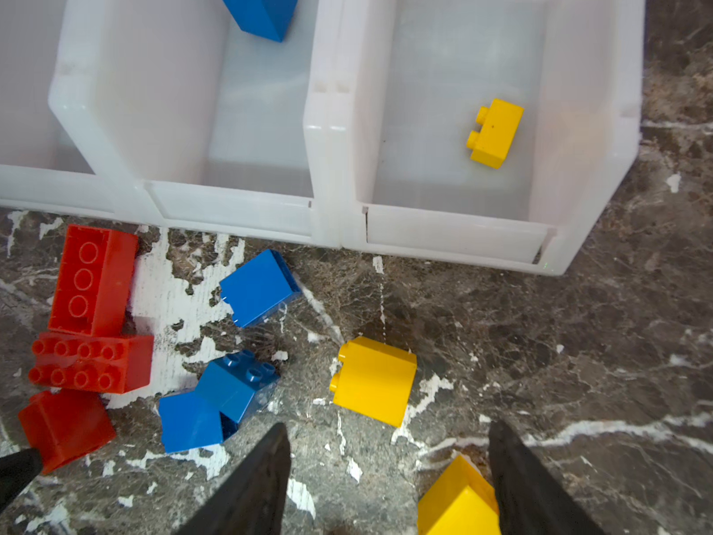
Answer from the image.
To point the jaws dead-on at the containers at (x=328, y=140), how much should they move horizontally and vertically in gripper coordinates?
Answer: Left 2.3 cm, then up 7.5 cm.
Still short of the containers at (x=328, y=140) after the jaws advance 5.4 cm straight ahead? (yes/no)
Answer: Yes.
